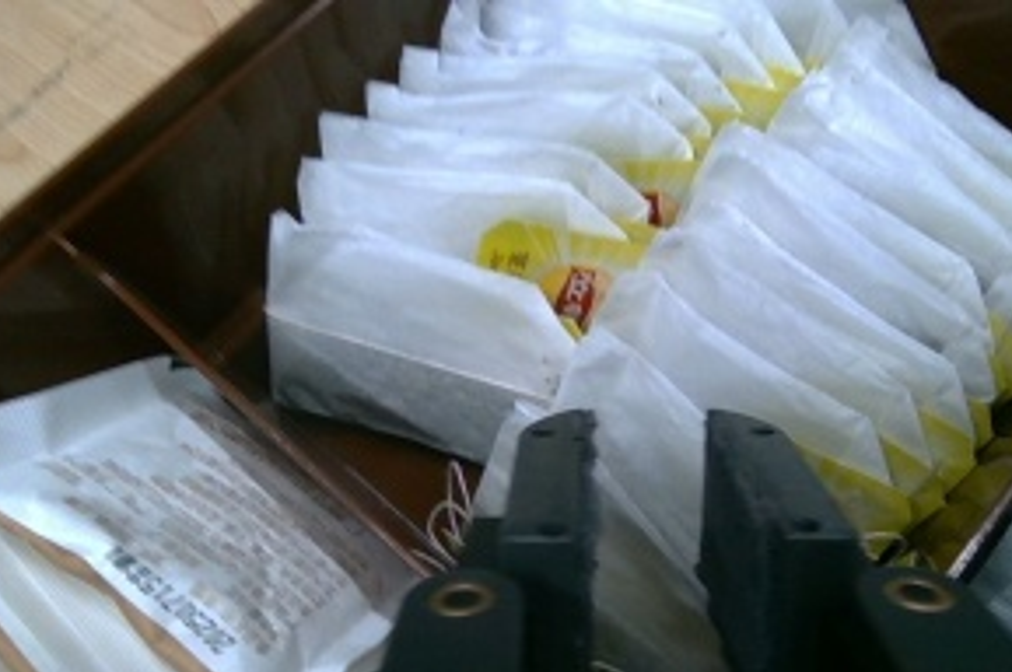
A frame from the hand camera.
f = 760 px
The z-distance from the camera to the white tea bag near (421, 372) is 13cm.
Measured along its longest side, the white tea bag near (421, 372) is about 5cm.
